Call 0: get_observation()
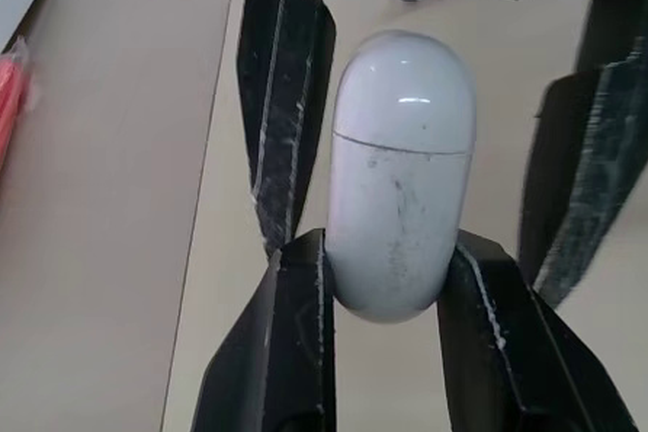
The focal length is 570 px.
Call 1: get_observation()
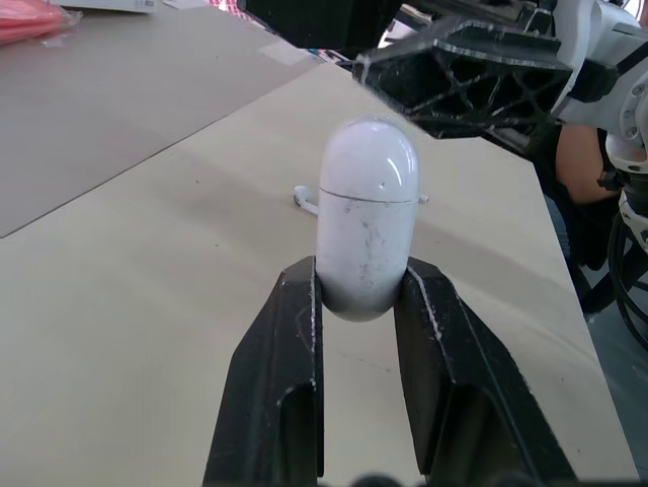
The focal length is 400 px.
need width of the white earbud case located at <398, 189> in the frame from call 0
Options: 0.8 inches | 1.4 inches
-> 0.8 inches
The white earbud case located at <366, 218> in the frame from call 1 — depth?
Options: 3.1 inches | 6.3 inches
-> 3.1 inches
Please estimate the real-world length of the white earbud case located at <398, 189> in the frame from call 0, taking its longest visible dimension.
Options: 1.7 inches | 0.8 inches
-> 1.7 inches
